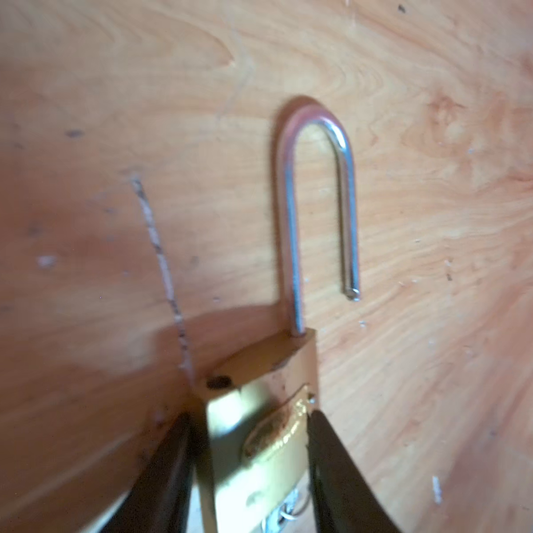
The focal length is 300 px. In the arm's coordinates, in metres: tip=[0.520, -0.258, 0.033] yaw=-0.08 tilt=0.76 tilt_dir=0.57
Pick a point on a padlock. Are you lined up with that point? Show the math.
Padlock: at (258, 415)
Going straight down, the gripper lands at: (246, 429)
Error right in the image ≈ 0.003 m
Error up in the image ≈ 0.004 m
Image right, in the arm's axes = (cos(yaw), sin(yaw)) = (cos(-0.08), sin(-0.08)) = (0.997, -0.080)
Image up, in the arm's axes = (-sin(yaw), cos(yaw)) = (0.080, 0.997)
Move = error right × image right + error up × image up = 0.003 × (0.997, -0.080) + 0.004 × (0.080, 0.997) = (0.003, 0.004) m
Goal = tip + move = (0.520, -0.258) + (0.003, 0.004) = (0.523, -0.254) m
Length of the move = √(0.003² + 0.004²) = 0.005 m
Lined up (within 0.02 m)? 0.005 < 0.02, so yes
